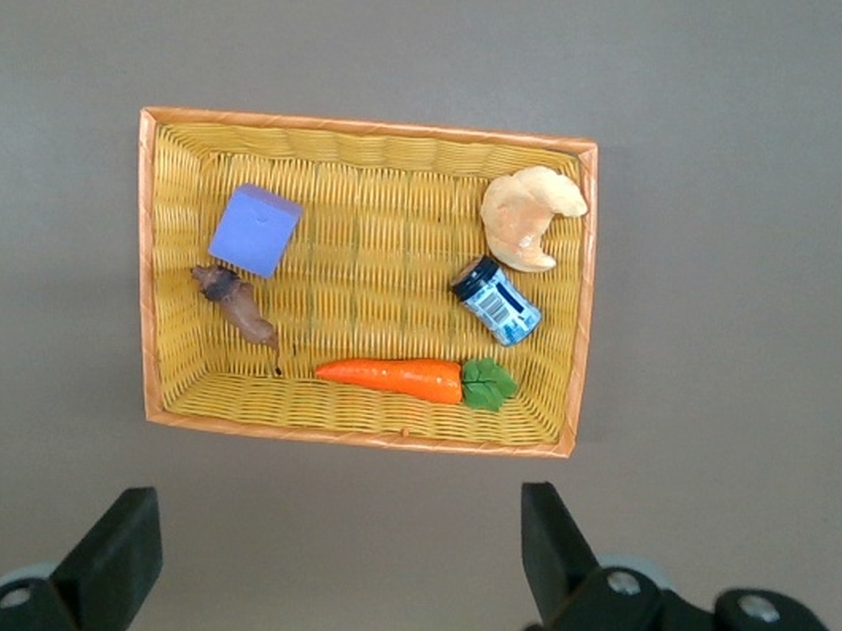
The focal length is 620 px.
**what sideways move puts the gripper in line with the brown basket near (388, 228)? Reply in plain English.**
Probably 0.8 in to the right.

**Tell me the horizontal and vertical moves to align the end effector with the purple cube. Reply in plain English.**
Move 3.7 in to the left and 2.2 in up.

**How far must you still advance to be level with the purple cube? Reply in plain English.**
It's 14.8 in.

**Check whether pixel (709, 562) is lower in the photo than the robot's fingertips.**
Yes.

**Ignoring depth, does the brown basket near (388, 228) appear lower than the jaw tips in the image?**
No.

